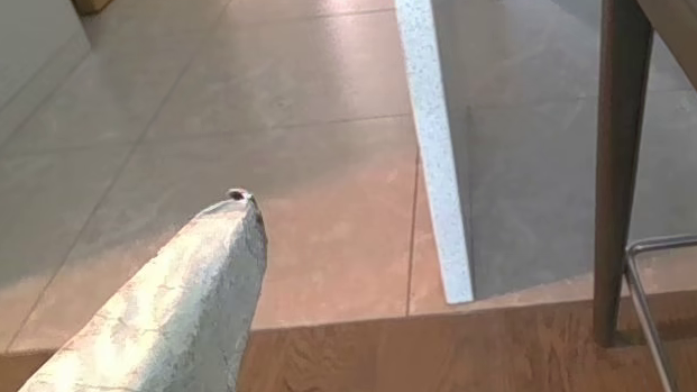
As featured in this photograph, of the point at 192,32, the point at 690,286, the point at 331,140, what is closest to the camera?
the point at 690,286

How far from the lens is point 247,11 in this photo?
7.238 ft

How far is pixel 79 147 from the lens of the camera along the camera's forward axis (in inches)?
67.09

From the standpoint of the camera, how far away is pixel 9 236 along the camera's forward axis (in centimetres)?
145.6

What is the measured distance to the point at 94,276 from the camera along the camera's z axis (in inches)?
51.39

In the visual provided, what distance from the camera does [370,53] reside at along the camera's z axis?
6.065 ft

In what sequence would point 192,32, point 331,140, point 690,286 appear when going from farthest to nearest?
point 192,32, point 331,140, point 690,286

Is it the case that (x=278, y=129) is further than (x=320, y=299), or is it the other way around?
(x=278, y=129)

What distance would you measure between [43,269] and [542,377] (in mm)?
887

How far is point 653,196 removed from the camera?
1187 mm

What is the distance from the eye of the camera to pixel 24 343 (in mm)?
1207

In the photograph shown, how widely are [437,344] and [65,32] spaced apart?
143.0cm

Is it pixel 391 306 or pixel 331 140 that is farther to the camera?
pixel 331 140

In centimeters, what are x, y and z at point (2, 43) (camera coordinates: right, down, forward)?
(-73.5, -32.5, 178.8)

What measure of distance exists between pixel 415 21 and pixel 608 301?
0.42m

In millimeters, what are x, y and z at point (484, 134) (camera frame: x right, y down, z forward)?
(274, -122, 1445)

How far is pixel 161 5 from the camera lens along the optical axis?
2.37m

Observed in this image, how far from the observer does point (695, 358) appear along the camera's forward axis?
2.929 feet

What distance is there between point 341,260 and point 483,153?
14.58 inches

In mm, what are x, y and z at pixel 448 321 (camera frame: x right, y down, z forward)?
(148, 185, 1051)

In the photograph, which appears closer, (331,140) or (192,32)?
(331,140)

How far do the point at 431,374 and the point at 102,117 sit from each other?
1.14 m

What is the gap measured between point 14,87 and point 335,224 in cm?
91.0
